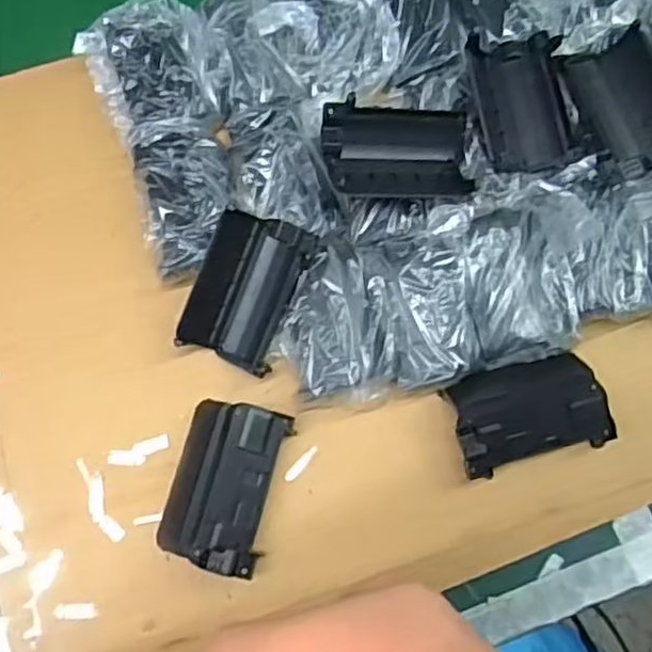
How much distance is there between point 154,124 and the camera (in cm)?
35.0

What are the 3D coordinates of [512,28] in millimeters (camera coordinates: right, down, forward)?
(99, -157, 373)

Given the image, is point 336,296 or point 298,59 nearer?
point 336,296

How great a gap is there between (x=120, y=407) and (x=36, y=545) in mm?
71

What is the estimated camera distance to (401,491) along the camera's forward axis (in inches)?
13.34

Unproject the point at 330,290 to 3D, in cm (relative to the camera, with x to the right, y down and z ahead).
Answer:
(0.2, -1.7, 33.4)

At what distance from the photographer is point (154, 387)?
0.341 m

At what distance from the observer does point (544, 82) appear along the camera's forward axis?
35.9 cm

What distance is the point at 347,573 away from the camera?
1.088 ft

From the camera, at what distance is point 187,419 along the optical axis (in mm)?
337

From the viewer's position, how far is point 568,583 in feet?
1.124

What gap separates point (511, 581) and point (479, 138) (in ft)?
0.696

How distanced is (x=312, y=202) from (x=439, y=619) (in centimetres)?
21.3

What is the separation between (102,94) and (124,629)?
25.7 cm

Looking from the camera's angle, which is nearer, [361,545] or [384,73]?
[361,545]

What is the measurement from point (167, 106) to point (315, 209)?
0.304 feet

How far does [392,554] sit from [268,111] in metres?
0.222

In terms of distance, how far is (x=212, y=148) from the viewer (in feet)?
1.144

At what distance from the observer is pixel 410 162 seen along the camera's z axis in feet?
1.160

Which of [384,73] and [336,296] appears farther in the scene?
[384,73]

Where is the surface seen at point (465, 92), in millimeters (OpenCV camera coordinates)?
(71, -119, 359)
